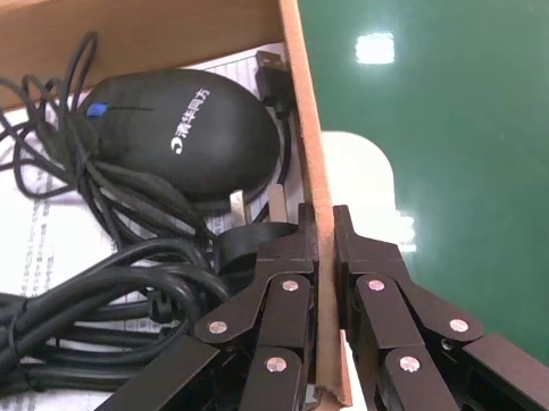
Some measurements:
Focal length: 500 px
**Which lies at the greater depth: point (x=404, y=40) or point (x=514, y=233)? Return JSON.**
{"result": "point (x=404, y=40)"}

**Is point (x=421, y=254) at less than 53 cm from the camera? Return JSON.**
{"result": false}

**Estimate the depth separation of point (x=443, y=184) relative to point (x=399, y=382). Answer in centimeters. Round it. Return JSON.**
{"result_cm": 108}

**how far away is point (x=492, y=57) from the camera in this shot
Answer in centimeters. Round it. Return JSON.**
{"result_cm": 131}

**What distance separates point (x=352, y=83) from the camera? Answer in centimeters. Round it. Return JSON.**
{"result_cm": 133}

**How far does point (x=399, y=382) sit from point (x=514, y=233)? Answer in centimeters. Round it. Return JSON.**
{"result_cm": 113}

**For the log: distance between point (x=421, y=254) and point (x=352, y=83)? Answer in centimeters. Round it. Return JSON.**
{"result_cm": 51}

